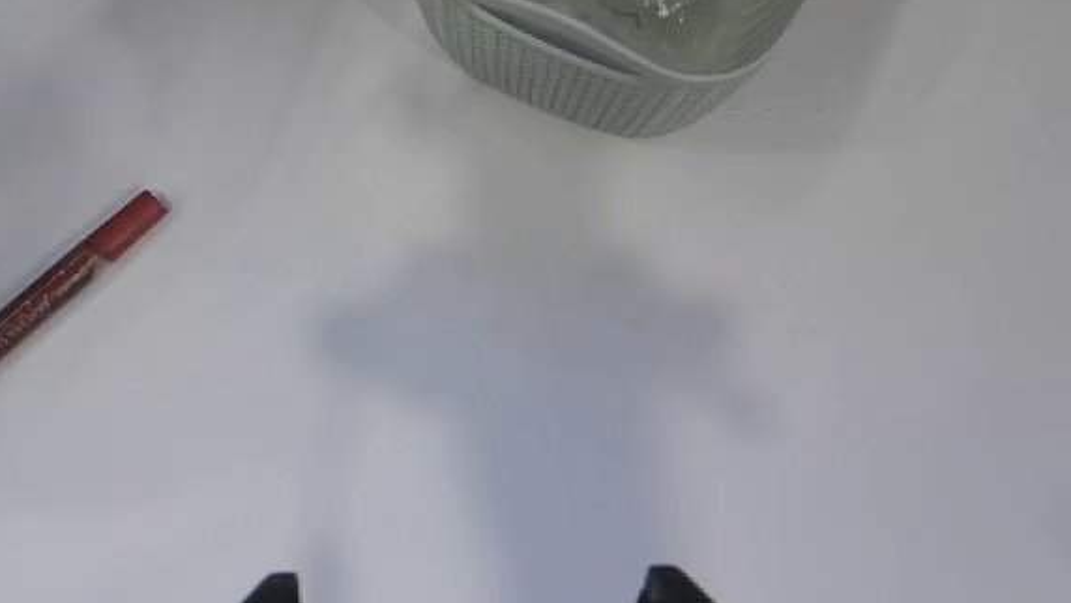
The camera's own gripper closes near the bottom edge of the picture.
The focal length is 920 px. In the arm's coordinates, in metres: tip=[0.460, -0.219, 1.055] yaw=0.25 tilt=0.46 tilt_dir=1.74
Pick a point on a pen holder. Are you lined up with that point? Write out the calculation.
Pen holder: pixel (523, 45)
Spot straight below the gripper: (427, 482)
Error right in the picture ≈ 0.033 m
Error up in the picture ≈ 0.163 m
Picture right, in the arm's axes = (cos(yaw), sin(yaw)) = (cos(0.25), sin(0.25)) = (0.969, 0.247)
Picture up, in the arm's axes = (-sin(yaw), cos(yaw)) = (-0.247, 0.969)
Move = error right × picture right + error up × picture up = 0.033 × (0.969, 0.247) + 0.163 × (-0.247, 0.969) = (-0.008, 0.166) m
New position = tip + move = (0.460, -0.219) + (-0.008, 0.166) = (0.452, -0.053) m
Length of the move = √((-0.008)² + 0.166²) = 0.166 m
Lined up (within 0.02 m)? 0.166 ≥ 0.02, so no
